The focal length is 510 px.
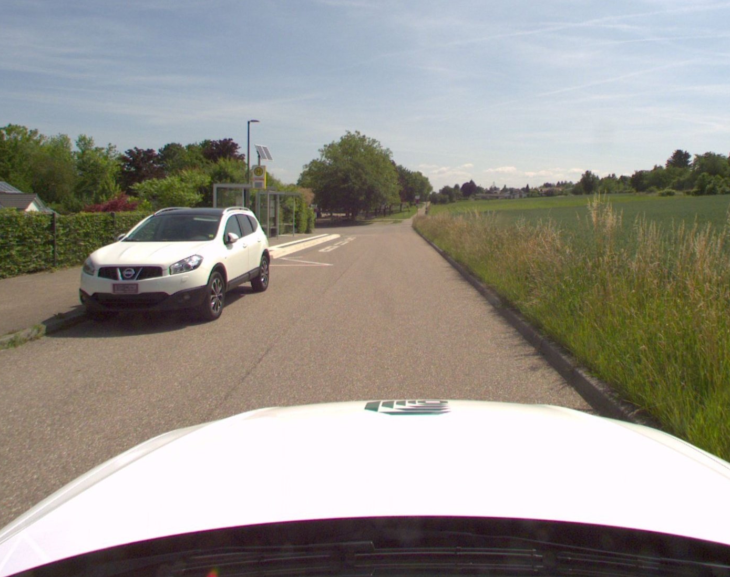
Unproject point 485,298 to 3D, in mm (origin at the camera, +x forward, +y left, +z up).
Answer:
(8866, -2131, -165)

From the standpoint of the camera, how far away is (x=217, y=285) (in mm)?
7716

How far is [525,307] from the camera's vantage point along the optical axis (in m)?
6.44

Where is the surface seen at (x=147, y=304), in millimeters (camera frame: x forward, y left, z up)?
(6609, 2642, -156)

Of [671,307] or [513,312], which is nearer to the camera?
[671,307]

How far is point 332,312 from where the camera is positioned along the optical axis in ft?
26.1

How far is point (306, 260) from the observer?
17.1 meters

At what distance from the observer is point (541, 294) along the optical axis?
580cm

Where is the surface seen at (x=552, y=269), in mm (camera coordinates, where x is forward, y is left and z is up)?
(6266, -2367, 237)

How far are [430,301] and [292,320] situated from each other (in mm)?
2423

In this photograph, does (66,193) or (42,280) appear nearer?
(42,280)

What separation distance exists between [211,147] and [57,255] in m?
67.6

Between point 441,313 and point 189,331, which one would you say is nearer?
point 189,331

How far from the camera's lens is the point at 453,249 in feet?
46.8

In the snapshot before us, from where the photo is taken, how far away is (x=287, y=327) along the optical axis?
7091mm

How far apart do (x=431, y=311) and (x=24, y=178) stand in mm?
80009

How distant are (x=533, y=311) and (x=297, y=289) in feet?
17.9

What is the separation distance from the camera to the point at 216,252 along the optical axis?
7.67 m

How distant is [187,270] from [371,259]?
10.5 m

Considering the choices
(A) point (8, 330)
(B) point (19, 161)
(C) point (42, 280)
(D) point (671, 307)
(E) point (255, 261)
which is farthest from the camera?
(B) point (19, 161)

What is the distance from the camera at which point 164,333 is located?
22.5 ft

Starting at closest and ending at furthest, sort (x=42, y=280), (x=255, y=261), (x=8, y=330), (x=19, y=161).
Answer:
(x=8, y=330) → (x=255, y=261) → (x=42, y=280) → (x=19, y=161)

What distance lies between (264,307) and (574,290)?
16.2ft
